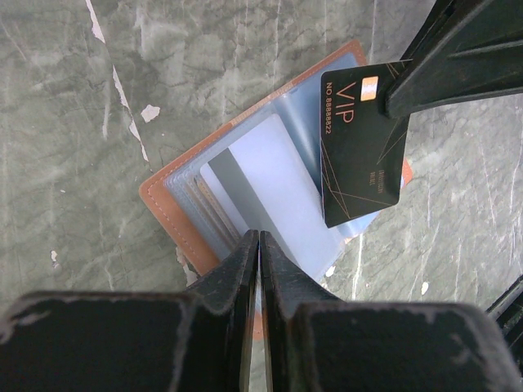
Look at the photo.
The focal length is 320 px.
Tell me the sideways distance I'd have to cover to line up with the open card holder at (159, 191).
Best guess: 4.8 centimetres left.
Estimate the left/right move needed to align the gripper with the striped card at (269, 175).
Just about 0.3 centimetres right.
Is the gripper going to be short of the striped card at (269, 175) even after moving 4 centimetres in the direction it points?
No
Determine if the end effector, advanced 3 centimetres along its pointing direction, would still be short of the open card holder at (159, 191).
No
